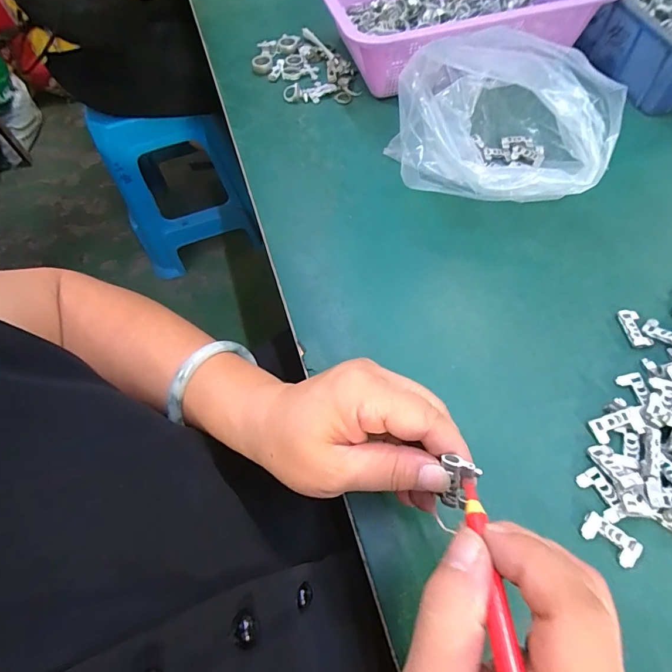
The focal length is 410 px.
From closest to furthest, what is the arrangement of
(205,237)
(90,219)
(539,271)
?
(539,271) < (205,237) < (90,219)

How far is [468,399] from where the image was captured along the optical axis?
29.7 centimetres

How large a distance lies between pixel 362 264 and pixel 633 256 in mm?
233

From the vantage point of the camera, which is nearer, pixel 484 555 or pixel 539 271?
pixel 484 555

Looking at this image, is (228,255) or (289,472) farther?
(228,255)

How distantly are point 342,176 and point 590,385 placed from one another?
286 mm

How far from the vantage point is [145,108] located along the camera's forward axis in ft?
2.843

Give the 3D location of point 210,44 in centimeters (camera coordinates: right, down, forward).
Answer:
(-17.2, -40.2, 54.0)

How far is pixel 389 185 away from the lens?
1.299 feet

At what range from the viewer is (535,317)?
12.75 inches

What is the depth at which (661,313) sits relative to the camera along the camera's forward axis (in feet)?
1.036

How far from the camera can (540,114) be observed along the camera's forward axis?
391mm

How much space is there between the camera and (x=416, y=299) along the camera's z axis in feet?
1.111

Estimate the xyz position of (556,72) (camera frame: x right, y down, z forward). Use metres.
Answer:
(0.180, -0.216, 0.320)

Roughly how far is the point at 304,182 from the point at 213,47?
301mm

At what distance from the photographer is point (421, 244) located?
0.365 m

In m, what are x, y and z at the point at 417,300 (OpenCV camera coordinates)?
(0.068, -0.031, 0.338)

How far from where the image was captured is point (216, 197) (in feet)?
4.619

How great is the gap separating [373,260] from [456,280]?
0.240 feet

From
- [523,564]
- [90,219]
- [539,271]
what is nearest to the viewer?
[523,564]

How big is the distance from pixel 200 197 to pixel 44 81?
87.7 centimetres

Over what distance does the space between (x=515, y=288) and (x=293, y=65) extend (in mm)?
394
